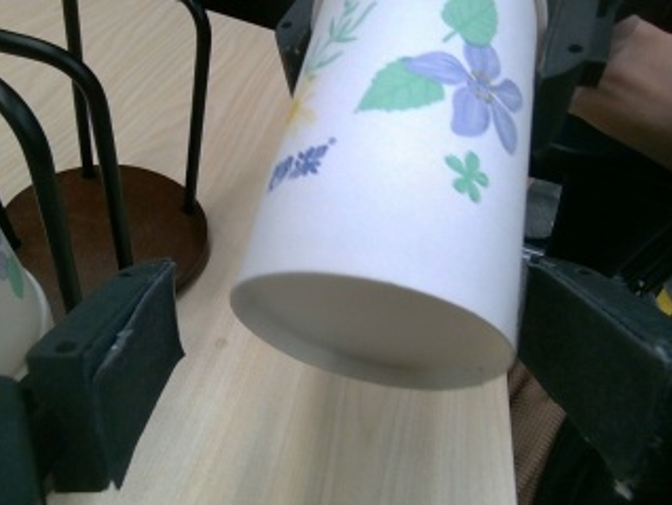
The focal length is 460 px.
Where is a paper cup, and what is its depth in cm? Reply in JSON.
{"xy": [377, 288], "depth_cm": 6.8}
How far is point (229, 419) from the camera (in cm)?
20.0
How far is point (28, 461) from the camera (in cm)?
5.1
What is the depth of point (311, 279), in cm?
7.1
